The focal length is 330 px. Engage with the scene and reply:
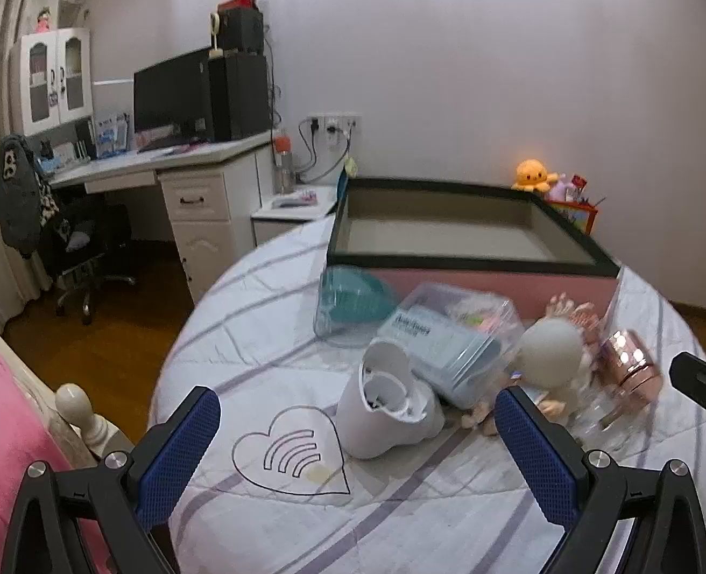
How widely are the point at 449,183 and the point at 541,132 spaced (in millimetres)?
1128

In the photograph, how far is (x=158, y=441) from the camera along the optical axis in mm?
70

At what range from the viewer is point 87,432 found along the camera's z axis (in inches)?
15.08

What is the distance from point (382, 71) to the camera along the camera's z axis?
1.19 metres

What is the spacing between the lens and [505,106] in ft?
3.77

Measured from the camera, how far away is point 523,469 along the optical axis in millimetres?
79

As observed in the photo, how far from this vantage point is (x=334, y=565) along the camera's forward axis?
0.373ft

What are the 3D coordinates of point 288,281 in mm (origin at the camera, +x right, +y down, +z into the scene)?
(-63, -5, 323)

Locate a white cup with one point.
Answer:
(381, 407)

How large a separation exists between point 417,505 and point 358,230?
336mm

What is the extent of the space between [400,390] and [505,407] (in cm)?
8.2

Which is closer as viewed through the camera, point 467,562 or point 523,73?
point 467,562

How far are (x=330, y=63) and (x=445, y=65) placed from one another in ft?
1.62

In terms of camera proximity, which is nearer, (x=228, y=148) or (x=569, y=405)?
(x=569, y=405)

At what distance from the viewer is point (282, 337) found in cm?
25.2

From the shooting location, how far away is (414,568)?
111 mm

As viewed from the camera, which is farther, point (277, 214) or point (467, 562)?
point (277, 214)

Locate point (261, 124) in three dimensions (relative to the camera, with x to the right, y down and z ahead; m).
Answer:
(-0.393, -0.700, 1.272)
